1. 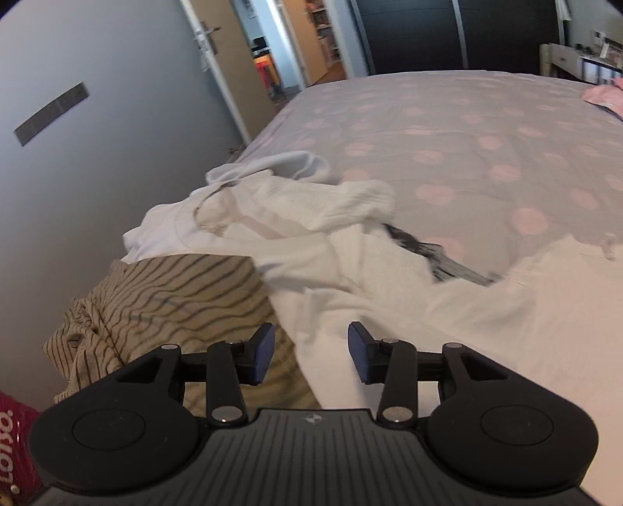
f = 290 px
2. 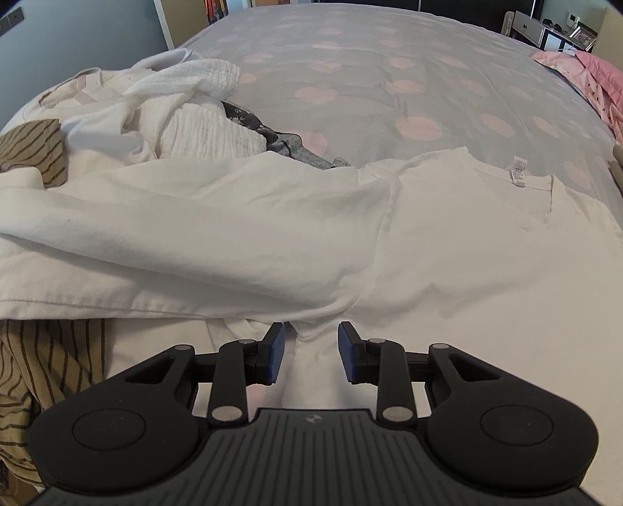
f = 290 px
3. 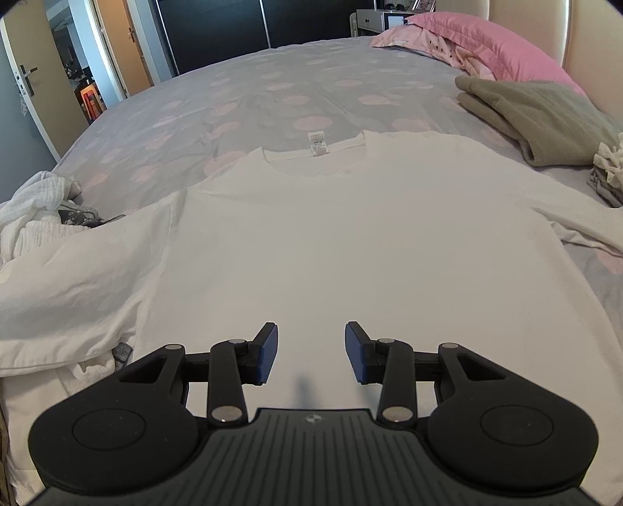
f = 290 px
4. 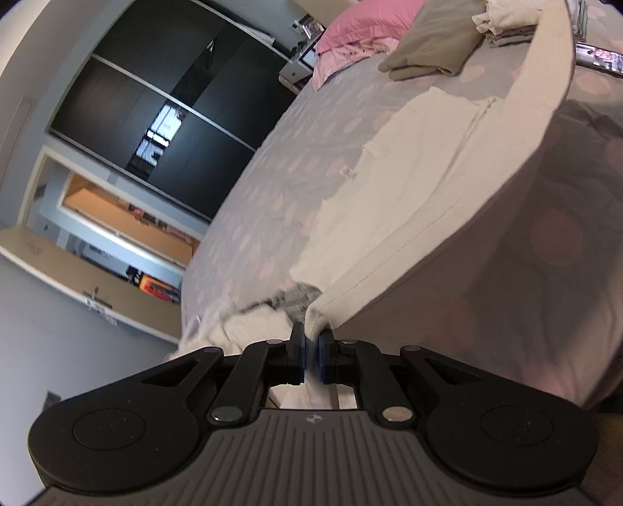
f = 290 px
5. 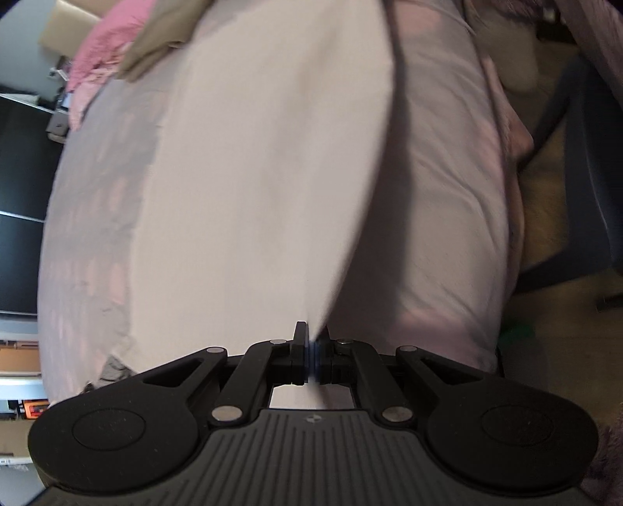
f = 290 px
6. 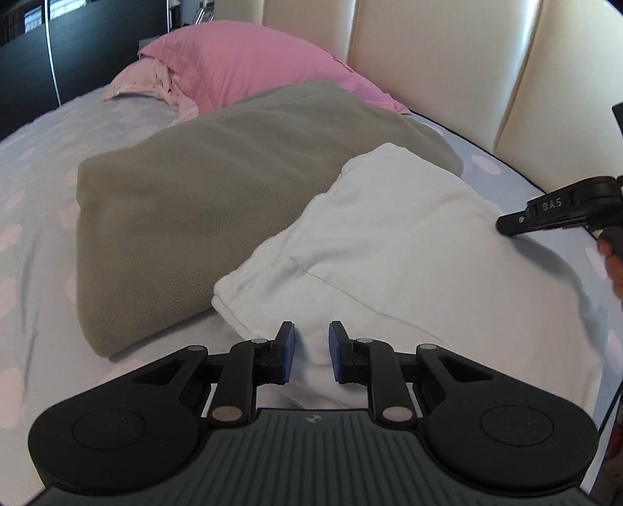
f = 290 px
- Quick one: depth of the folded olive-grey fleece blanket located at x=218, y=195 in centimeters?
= 24.8
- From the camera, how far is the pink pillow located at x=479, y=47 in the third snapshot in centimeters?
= 61.7
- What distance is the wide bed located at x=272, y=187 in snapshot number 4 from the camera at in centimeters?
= 103.4
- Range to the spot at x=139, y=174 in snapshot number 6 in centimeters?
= 25.5
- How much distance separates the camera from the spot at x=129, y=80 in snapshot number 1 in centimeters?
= 106.2
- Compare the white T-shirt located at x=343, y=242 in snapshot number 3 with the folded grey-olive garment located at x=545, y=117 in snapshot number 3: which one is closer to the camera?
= white T-shirt
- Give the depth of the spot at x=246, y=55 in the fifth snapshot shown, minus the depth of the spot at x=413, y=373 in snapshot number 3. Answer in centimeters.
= 21.2
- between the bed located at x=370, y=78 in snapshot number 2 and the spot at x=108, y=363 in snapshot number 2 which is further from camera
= bed located at x=370, y=78 in snapshot number 2
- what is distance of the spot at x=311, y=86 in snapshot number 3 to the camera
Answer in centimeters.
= 64.8
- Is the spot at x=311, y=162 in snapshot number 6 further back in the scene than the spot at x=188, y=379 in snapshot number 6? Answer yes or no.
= Yes
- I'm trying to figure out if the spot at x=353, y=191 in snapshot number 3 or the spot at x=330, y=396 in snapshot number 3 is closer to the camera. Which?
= spot at x=330, y=396 in snapshot number 3
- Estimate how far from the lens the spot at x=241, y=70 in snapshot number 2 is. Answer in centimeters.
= 52.7
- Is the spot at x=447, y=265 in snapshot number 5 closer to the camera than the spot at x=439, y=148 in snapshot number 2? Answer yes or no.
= Yes
